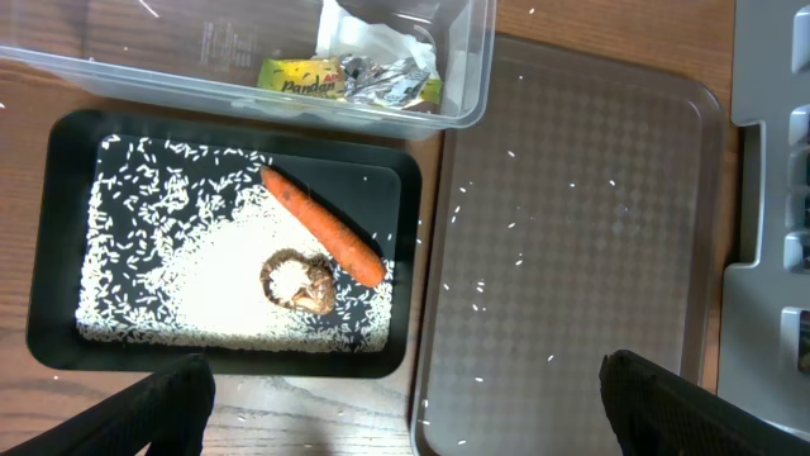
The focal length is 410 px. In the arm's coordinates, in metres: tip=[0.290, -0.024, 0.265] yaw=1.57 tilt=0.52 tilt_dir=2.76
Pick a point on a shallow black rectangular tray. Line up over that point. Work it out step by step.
Shallow black rectangular tray: at (63, 350)
Going straight down, the gripper lands at: (341, 275)
Gap right in the image ≈ -0.213 m
Gap up in the image ≈ -0.057 m
Image right, in the arm's axes = (cos(yaw), sin(yaw)) = (cos(1.57), sin(1.57)) = (0.001, 1.000)
Image up, in the arm's axes = (-sin(yaw), cos(yaw)) = (-1.000, 0.001)
Move = gap right × image right + gap up × image up = -0.213 × (0.001, 1.000) + (-0.057) × (-1.000, 0.001) = (0.057, -0.213) m
Goal = tip + move = (0.290, -0.024) + (0.057, -0.213) = (0.347, -0.237) m
Length of the move = √(0.057² + (-0.213)²) = 0.220 m
Lined up to begin with (within 0.02 m)? 0.220 ≥ 0.02, so no
